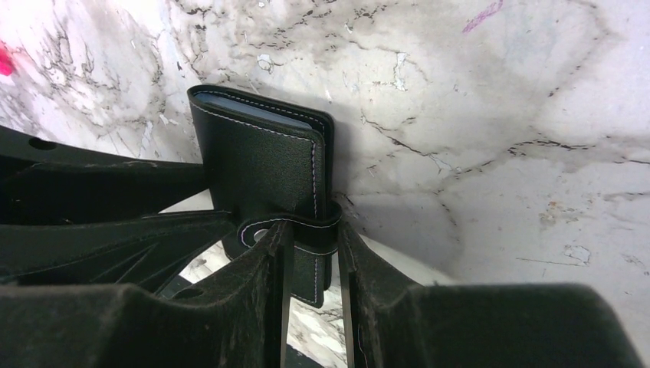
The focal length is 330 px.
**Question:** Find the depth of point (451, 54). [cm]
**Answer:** 9.5

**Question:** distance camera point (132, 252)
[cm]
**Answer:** 14.6

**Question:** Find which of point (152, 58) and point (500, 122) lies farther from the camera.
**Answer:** point (152, 58)

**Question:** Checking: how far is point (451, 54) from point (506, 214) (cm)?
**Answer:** 5.5

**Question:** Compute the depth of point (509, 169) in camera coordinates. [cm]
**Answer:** 10.2

